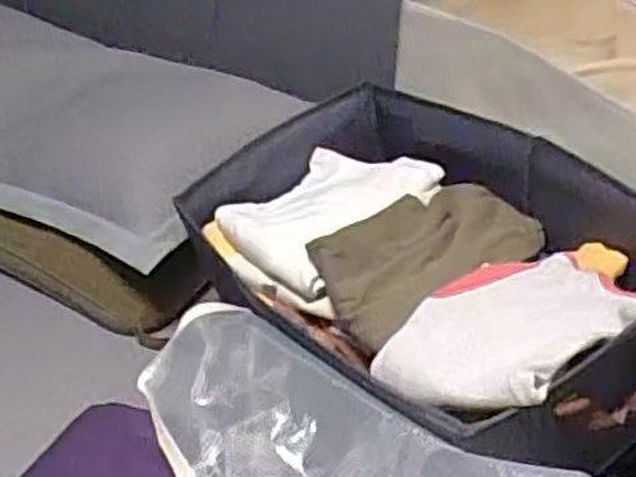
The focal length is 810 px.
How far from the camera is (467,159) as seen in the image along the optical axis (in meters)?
0.916

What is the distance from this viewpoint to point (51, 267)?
106.1 cm

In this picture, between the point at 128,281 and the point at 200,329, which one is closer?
the point at 200,329

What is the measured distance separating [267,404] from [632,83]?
62.9 centimetres

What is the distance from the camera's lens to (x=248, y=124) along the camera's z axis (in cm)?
132.6

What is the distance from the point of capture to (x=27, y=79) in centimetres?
126.5

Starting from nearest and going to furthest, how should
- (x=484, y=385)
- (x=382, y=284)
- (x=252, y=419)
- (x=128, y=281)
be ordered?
(x=484, y=385)
(x=252, y=419)
(x=382, y=284)
(x=128, y=281)

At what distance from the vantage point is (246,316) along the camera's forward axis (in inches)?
30.39

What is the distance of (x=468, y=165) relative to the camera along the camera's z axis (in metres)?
0.918

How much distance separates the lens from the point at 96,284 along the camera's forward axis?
3.345 ft

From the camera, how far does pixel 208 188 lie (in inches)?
37.30

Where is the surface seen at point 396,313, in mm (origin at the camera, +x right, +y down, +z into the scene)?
(76, 73, 787)

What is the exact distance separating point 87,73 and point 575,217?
79.4 cm

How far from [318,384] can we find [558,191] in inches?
13.13

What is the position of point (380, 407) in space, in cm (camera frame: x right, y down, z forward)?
(5.0, 13.5, 65.0)

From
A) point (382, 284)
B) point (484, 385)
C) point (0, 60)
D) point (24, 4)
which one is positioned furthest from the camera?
point (24, 4)

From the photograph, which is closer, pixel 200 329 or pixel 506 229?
pixel 200 329

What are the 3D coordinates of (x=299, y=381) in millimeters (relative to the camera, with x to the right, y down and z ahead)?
(-16, 124, 701)

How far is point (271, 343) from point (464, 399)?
0.192 m

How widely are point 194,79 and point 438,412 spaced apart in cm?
78.8

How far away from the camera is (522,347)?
66.3 cm

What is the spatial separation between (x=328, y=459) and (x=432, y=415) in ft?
0.311

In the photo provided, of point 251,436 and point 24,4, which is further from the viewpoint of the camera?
point 24,4
